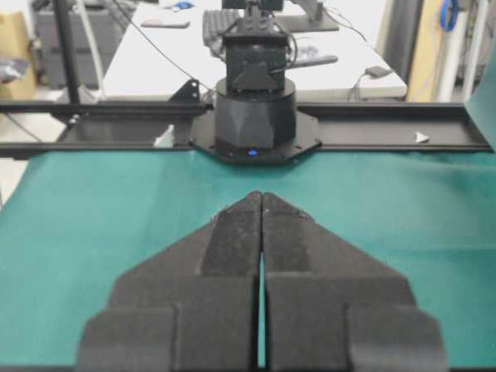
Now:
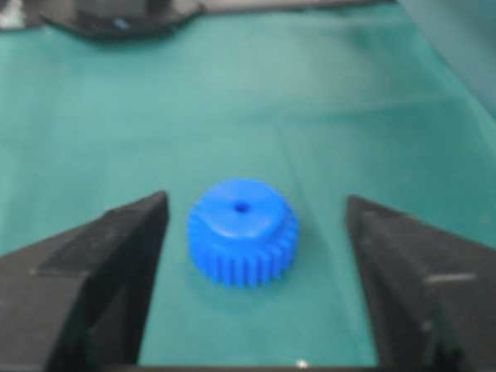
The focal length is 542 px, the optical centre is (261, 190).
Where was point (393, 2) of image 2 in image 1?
[492, 153]
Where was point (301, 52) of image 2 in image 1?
[404, 189]
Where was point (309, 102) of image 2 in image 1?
[409, 235]
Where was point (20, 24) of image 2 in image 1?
[170, 145]
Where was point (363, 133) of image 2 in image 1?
[457, 269]
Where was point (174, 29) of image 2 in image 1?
[295, 161]
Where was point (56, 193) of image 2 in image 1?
hidden
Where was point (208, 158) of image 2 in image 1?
hidden
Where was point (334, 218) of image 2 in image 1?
hidden
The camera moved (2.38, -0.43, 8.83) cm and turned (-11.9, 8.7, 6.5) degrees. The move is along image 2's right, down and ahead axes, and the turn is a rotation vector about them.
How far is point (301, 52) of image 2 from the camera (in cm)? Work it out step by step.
Match in image 1: (404, 189)
Lens distortion: small
Without the rotation = (404, 189) rotated by (11.9, -8.7, -6.5) degrees = (314, 65)
Shift in x = 314 - 301 = 13 px
Pixels from centre = 314 - 261 = 53 px
Depth = (focal length * move right - pixels from centre * move ahead) / shift = (542 * 2.38 - 53 * 8.83) / 13 = (1289.96 - 467.99) / 13 = 821.97 / 13 = 63.2 cm
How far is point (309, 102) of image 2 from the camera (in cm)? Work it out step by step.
Match in image 1: (409, 235)
Lens distortion: small
Without the rotation = (409, 235) rotated by (11.9, -8.7, -6.5) degrees = (322, 110)
Shift in x = 322 - 309 = 13 px
Pixels from centre = 322 - 261 = 61 px
Depth = (focal length * move right - pixels from centre * move ahead) / shift = (542 * 2.38 - 61 * 8.83) / 13 = (1289.96 - 538.63) / 13 = 751.33 / 13 = 57.8 cm
